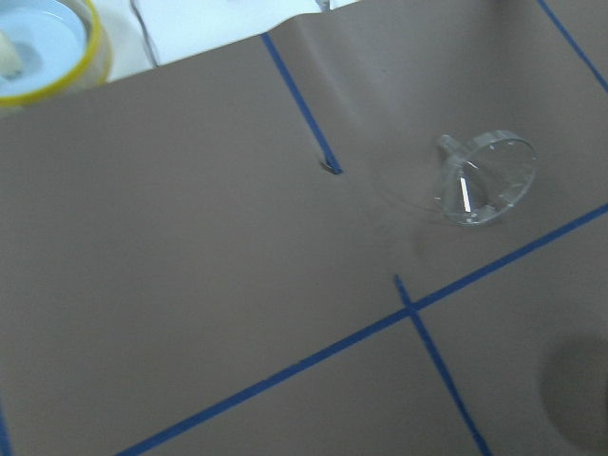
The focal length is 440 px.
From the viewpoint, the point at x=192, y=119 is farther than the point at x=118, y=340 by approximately 83 mm.
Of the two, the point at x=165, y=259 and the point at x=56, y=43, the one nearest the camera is the point at x=165, y=259.
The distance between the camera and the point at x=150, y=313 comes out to 451 mm.
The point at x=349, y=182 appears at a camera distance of 519 mm.
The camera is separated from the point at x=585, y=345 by 485 mm.
